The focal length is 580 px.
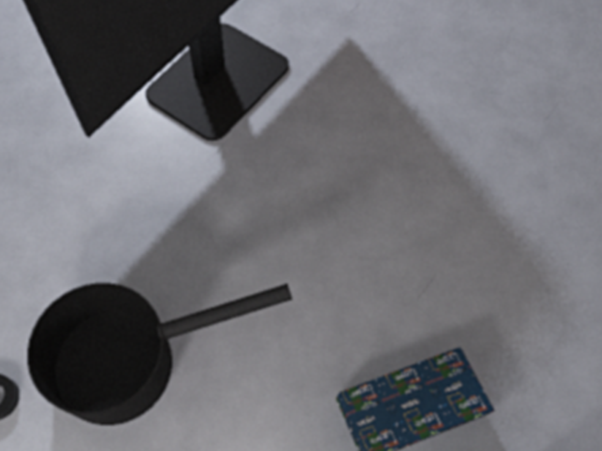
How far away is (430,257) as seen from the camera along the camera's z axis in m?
0.88

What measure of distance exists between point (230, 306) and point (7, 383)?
0.33 metres

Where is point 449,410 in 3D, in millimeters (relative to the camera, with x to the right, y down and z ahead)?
(185, 234, 736)

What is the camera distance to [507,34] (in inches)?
43.42

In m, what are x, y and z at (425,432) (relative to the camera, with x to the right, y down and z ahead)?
(0.153, 0.258, 0.721)

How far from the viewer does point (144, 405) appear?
0.72 meters

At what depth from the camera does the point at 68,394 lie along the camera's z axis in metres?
0.75

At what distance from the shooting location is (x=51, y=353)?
0.75m

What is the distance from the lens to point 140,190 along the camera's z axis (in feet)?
2.99

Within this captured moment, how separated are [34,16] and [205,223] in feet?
1.24

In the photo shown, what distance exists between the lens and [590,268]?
0.89 metres

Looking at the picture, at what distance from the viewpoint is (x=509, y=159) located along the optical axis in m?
0.97

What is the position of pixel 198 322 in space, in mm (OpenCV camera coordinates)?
(-127, 120, 708)

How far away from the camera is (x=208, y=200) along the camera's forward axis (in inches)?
35.83
